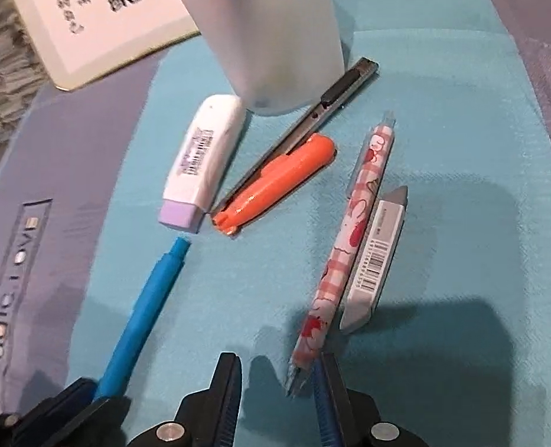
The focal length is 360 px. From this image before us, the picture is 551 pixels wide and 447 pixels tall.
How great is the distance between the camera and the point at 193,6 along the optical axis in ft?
0.459

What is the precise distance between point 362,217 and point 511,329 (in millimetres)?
79

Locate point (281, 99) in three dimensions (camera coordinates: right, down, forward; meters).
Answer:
(0.003, -0.067, 0.190)

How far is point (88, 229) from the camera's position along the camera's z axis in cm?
20.5

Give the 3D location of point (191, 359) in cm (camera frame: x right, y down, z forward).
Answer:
(-3.8, 6.0, 15.2)

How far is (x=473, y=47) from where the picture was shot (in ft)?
0.619

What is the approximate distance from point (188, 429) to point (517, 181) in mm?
170

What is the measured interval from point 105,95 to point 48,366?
0.684ft

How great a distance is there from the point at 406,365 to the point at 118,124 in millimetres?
236

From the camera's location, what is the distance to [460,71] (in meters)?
0.183

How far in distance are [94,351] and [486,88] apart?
0.855 feet

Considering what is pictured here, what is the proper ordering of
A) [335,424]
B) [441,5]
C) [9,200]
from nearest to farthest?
1. [335,424]
2. [441,5]
3. [9,200]

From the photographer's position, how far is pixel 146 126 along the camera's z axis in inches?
9.01

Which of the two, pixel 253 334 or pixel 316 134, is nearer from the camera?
pixel 253 334

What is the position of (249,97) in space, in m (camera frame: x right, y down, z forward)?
(-0.014, -0.069, 0.192)

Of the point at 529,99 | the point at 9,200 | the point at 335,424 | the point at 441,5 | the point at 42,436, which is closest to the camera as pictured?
the point at 335,424

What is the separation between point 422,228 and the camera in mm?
151

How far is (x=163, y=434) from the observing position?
70mm

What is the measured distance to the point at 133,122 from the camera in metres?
0.235

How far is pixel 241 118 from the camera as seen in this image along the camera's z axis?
19.1cm

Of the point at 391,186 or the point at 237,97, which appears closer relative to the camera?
the point at 391,186

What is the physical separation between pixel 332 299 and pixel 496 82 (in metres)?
0.160

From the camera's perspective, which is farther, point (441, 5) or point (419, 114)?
point (441, 5)
